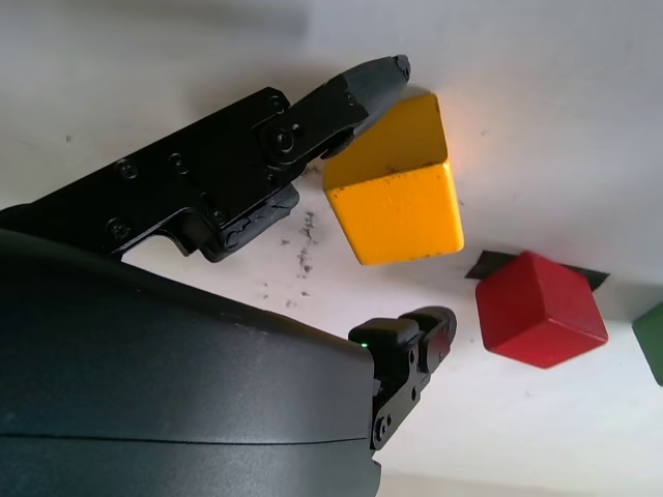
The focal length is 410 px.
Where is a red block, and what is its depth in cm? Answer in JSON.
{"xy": [540, 318], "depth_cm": 21.8}
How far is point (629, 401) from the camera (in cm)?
39.5
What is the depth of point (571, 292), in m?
0.24
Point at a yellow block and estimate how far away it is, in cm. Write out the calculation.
Pixel: (390, 191)
Edge pixels: (327, 196), (450, 171)
Size in pixels = sqrt((450 - 327)**2 + (196 - 171)**2) = 126 px
Real size ~ 4.5 cm
Depth = focal length * real size / size in pixels = 410 * 4.5 / 126 = 14.6 cm
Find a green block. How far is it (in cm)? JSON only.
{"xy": [647, 326], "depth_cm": 27.8}
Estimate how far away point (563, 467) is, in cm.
56.0
